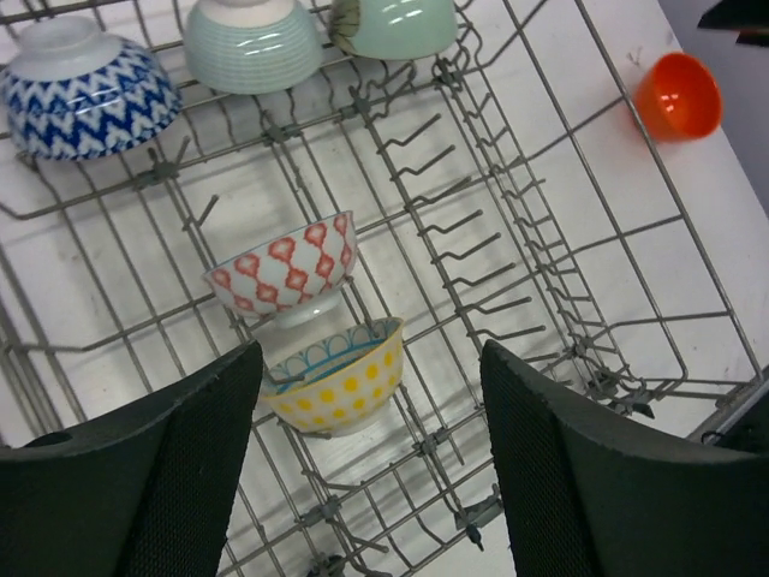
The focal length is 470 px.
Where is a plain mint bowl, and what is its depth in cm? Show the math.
Pixel: (394, 24)
Edges: (328, 30), (457, 30)
Span in the image = 457 - 328 = 129 px
Real span ≈ 11.2 cm
Depth = focal length * real span / span in the image = 470 * 11.2 / 129 = 40.8 cm
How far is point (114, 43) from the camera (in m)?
0.307
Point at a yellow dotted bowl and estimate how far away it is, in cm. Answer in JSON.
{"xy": [343, 382], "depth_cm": 29.2}
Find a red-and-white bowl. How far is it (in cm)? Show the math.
Pixel: (286, 267)
Edges: (228, 307), (354, 251)
Span in the image = sqrt((354 - 228)^2 + (307 - 251)^2) = 138 px
Real span ≈ 9.1 cm
Depth = focal length * real span / span in the image = 470 * 9.1 / 138 = 31.0 cm
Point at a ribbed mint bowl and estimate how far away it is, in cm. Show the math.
Pixel: (250, 46)
Edges: (184, 47), (321, 47)
Span in the image = 321 - 184 = 137 px
Real span ≈ 10.4 cm
Depth = focal length * real span / span in the image = 470 * 10.4 / 137 = 35.7 cm
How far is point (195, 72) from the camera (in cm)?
36.0
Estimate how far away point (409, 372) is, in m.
0.448
